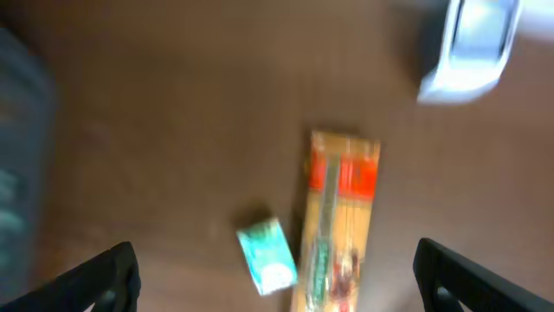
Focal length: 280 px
What distance separates the scanner located at (472,43) from the camera?
(1) 486 millimeters
(2) 331 millimeters
(3) 715 millimeters
=> 2
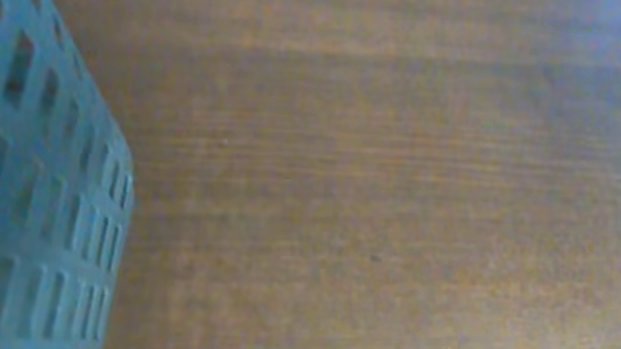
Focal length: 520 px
What distance separates pixel (506,292) from the camera?
(1) 1019 millimeters
(2) 346 millimeters
(3) 594 millimeters
(4) 202 millimeters
=> 2
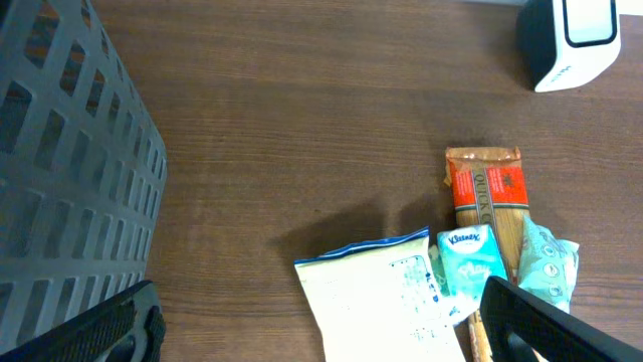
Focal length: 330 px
What distance separates the white-and-blue crinkled snack bag located at (377,301) from the camera?
(1) 146 millimeters
(2) 68 millimeters
(3) 664 millimeters
(4) 311 millimeters
=> 4
